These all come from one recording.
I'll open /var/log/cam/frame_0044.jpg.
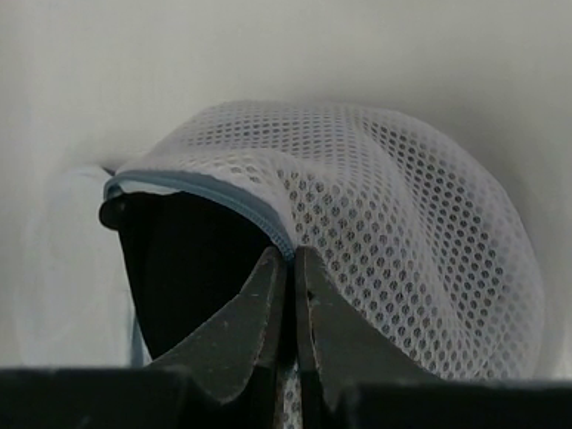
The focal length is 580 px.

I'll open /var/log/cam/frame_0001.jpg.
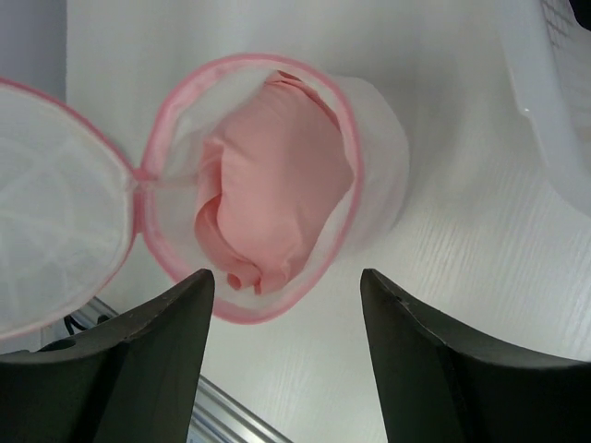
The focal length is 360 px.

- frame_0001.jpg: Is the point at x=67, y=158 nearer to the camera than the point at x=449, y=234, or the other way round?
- the point at x=67, y=158
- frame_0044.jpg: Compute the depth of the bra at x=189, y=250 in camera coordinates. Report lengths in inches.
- 9.0 in
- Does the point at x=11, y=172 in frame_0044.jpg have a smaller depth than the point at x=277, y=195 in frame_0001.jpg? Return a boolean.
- false
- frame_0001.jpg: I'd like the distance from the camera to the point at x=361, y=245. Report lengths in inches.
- 13.1 in
